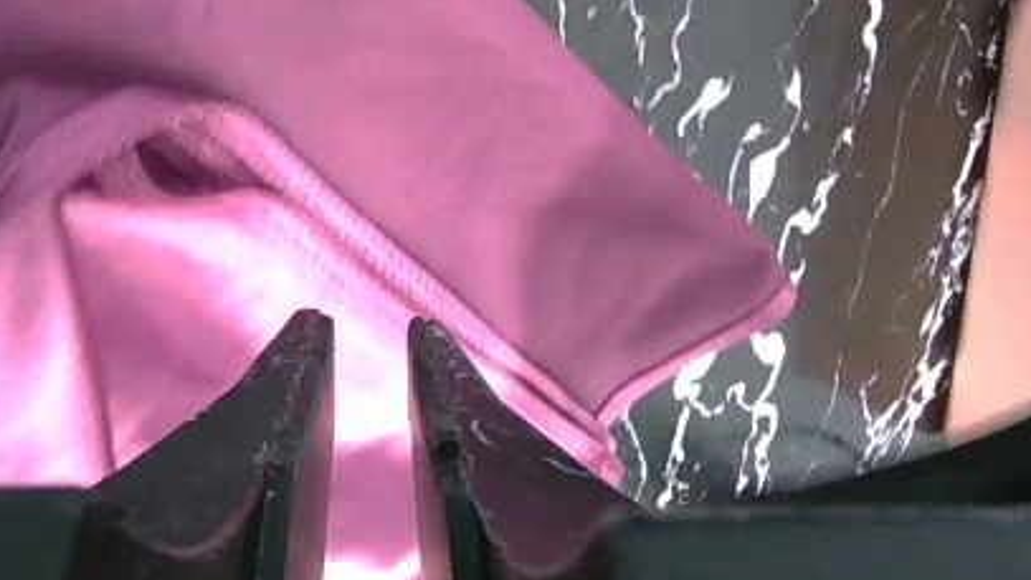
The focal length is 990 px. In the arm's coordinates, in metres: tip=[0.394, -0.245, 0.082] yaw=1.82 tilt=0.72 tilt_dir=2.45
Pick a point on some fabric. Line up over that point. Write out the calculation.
Fabric: pixel (196, 84)
Where the gripper would land: (218, 203)
Gap right in the picture ~ 0.001 m
Gap up in the picture ~ 0.020 m
Picture right, in the arm's axes = (cos(yaw), sin(yaw)) = (cos(1.82), sin(1.82)) = (-0.247, 0.969)
Picture up, in the arm's axes = (-sin(yaw), cos(yaw)) = (-0.969, -0.247)
Move = gap right * picture right + gap up * picture up = 0.001 * (-0.247, 0.969) + 0.020 * (-0.969, -0.247) = (-0.020, -0.004) m
New position = tip + move = (0.394, -0.245) + (-0.020, -0.004) = (0.374, -0.249) m
Length of the move = sqrt((-0.020)**2 + (-0.004)**2) = 0.02040 m
Lined up to begin with (within 0.02 m)? 0.02040 >= 0.02, so no
